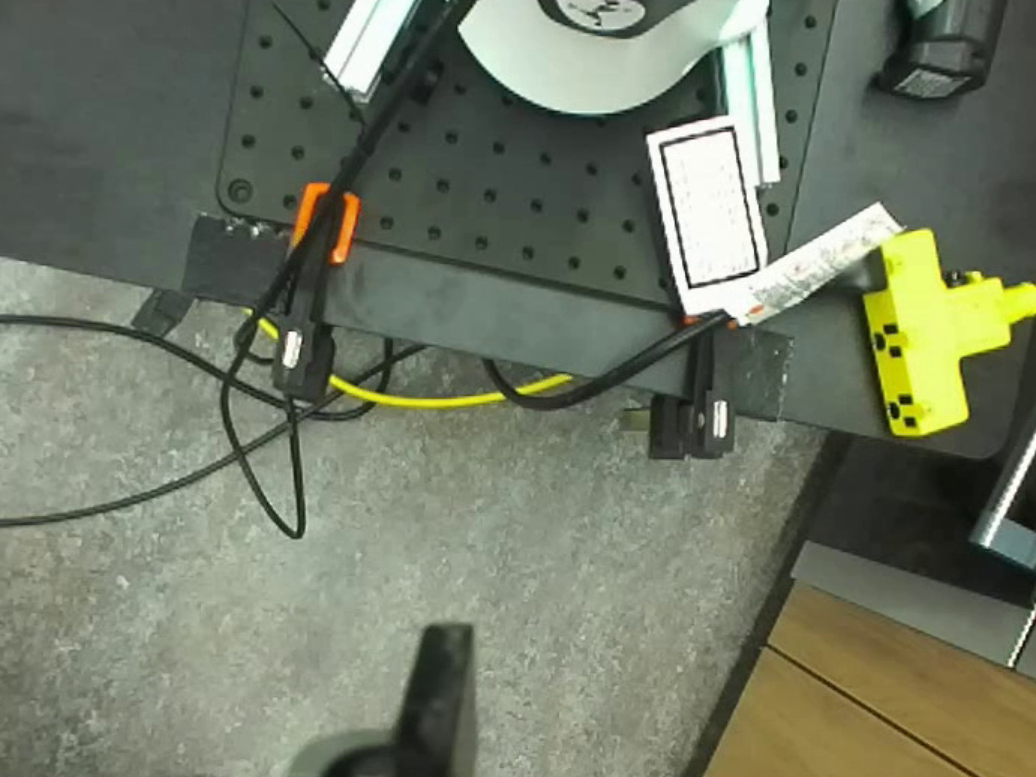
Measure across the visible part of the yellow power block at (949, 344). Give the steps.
Actual span: about 10.3 cm
Opposite edges: (916, 436), (976, 271)
Span in pixels = sqrt((976 - 916)^2 + (436 - 271)^2) = 176 px
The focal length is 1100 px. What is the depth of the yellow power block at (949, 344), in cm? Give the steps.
Distance from the camera = focal length * actual span / span in pixels = 1100 * 10.3 / 176 = 64.4 cm
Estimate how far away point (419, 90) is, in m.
0.59
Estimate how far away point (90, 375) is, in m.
1.32
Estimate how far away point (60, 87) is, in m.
0.58
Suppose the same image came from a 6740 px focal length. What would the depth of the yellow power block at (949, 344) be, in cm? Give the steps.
Distance from the camera = focal length * actual span / span in pixels = 6740 * 10.3 / 176 = 394.4 cm
